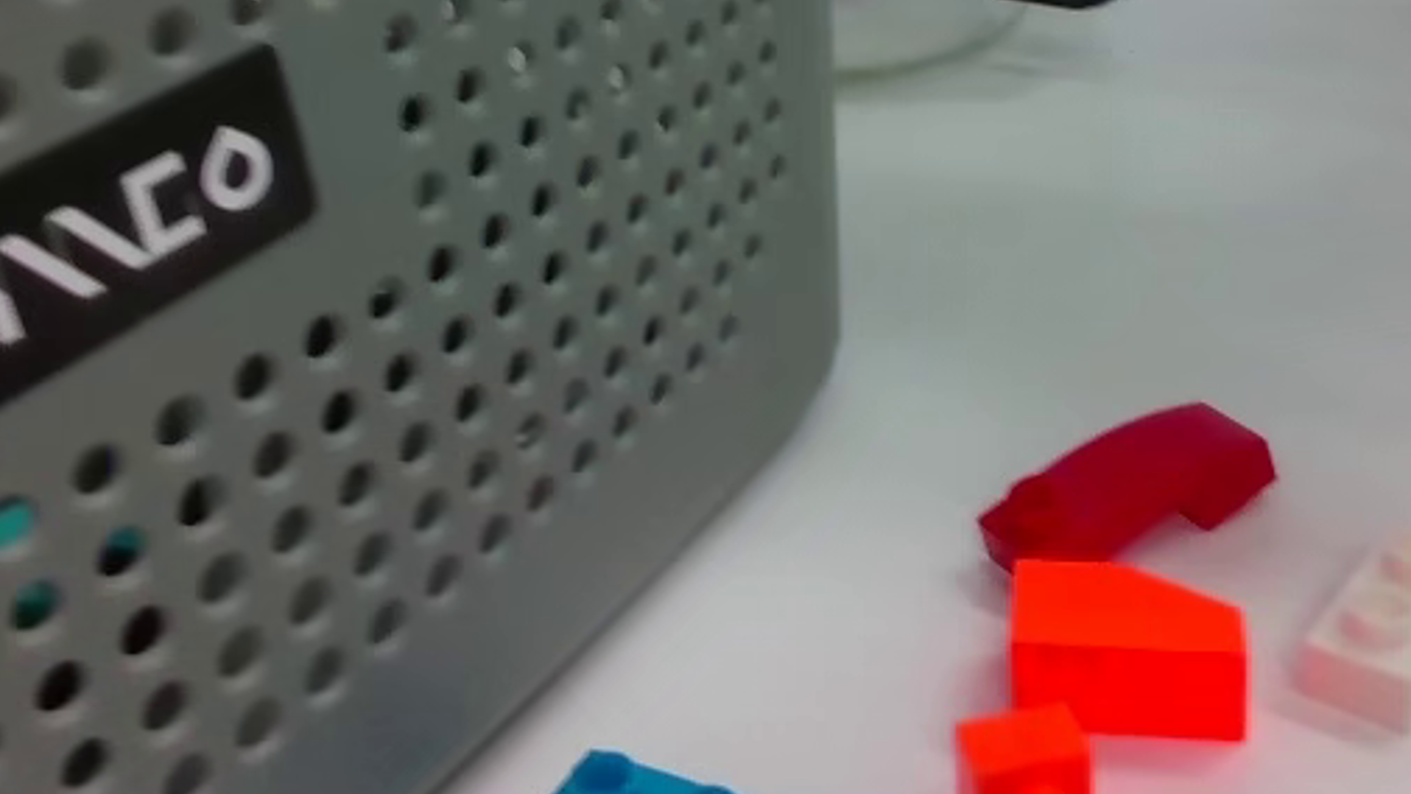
the smooth black label z distance from camera: 16.6 cm
the dark red block at pixel column 1183, row 459 - width: 1.8 cm
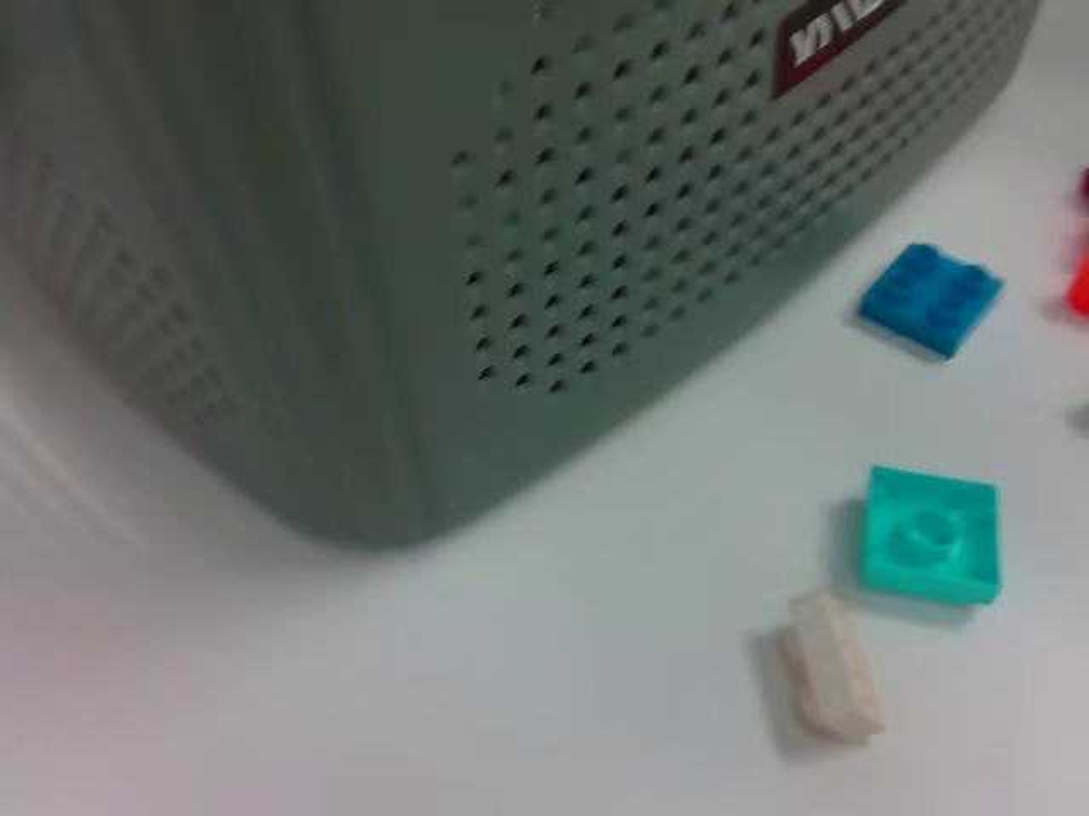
the grey storage bin z distance from camera: 19.3 cm
the blue block at pixel column 931, row 298 - width: 3.1 cm
